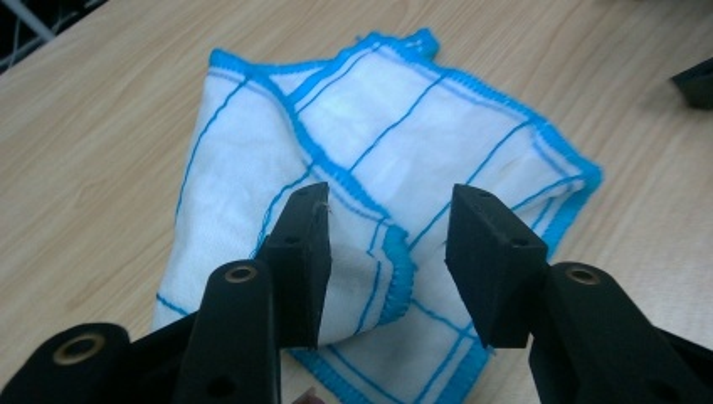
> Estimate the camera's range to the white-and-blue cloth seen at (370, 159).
The depth is 17.7 cm.
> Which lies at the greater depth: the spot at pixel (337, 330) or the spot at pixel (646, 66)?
I'd go with the spot at pixel (646, 66).
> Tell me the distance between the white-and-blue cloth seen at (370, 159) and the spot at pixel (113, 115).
It's about 18.6 cm.
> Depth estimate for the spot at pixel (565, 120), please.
17.0 cm or so.
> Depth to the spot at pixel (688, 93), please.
Looks like 15.4 cm.
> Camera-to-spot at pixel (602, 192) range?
I'd say 14.9 cm.
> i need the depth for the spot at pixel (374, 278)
The spot at pixel (374, 278) sits about 13.6 cm away.
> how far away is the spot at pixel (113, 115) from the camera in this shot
Somewhere near 24.3 cm.
